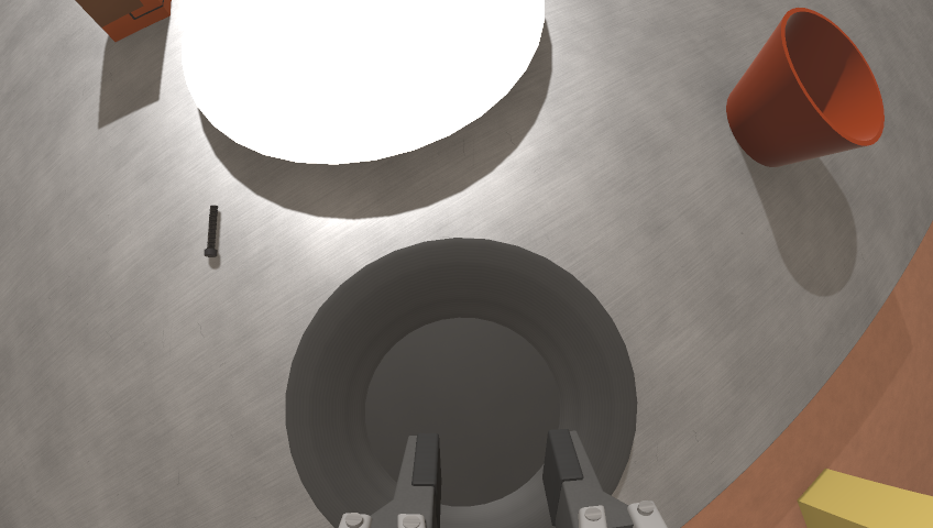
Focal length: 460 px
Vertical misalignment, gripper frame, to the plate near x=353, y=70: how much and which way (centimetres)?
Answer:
Up: 13.5 cm.
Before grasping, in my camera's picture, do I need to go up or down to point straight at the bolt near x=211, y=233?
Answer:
Up.
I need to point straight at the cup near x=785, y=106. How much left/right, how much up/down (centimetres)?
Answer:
Right: 16.7 cm, up: 12.6 cm.
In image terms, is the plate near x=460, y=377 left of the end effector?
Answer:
Yep.
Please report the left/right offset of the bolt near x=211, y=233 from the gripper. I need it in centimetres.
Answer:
Left: 14.5 cm.
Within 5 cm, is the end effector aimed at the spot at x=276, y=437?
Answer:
Nope.
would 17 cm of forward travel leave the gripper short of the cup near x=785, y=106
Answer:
Nope.
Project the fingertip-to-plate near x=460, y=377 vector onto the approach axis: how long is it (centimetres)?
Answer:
~7.6 cm.
